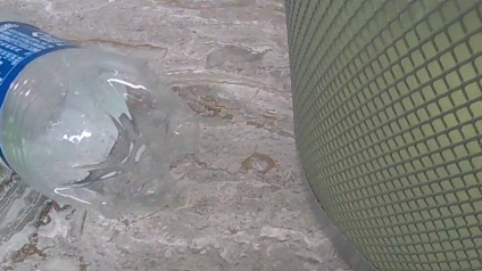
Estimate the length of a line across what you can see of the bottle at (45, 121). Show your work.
Physical size ≈ 5.2 cm
Endpoints: (24, 179), (74, 44)
Size in the image = √((74 - 24)² + (179 - 44)²) = 144 px
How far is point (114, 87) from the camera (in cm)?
14.8
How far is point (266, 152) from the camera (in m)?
0.204
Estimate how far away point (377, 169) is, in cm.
11.2
